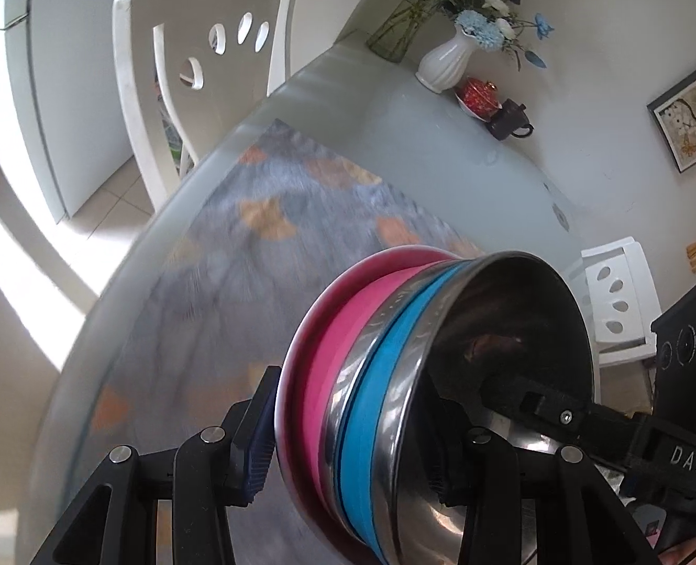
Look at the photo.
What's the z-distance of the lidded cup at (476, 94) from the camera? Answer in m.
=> 0.536
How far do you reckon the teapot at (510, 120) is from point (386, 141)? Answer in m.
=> 0.398
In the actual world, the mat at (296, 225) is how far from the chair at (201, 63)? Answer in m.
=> 0.212
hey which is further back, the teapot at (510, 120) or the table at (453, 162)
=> teapot
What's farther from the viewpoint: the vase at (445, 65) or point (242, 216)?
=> vase at (445, 65)
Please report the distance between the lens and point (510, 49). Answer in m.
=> 0.463
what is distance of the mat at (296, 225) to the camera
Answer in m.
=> 0.262
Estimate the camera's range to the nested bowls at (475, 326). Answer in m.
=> 0.139
